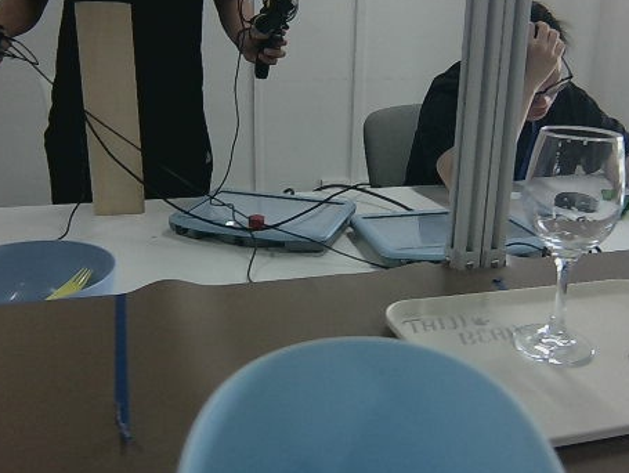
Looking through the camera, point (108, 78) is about 115 centimetres away.
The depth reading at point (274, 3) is 122 centimetres.
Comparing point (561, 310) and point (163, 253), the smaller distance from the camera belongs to point (561, 310).
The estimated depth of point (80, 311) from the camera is 62 centimetres.
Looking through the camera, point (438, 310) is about 63 centimetres away.
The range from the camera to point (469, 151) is 69 centimetres.
